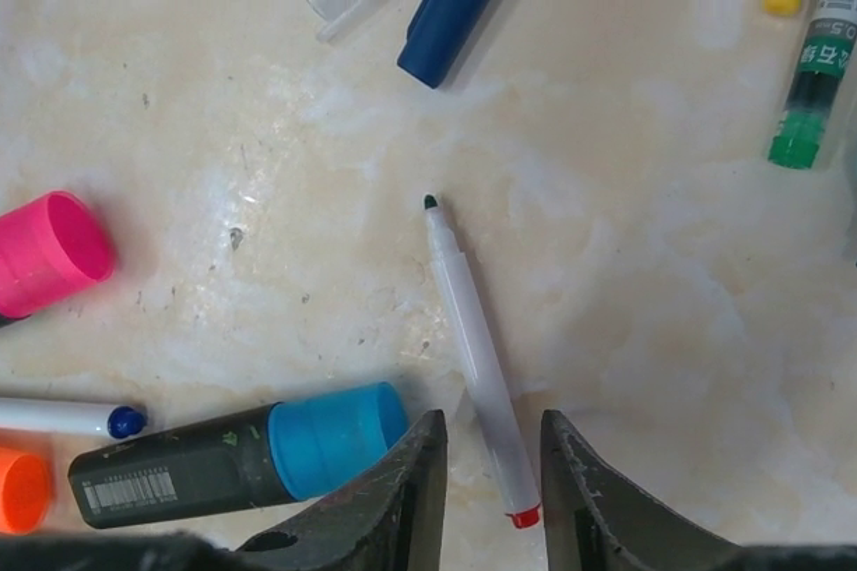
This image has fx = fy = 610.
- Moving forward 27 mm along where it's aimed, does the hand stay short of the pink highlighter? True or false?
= True.
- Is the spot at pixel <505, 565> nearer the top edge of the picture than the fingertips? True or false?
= False.
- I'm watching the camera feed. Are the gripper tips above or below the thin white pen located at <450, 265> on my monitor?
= Below.
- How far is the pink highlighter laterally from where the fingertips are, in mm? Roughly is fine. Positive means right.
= -122
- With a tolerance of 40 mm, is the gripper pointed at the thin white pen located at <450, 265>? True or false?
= True.
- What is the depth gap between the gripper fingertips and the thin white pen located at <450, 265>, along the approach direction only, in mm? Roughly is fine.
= 29
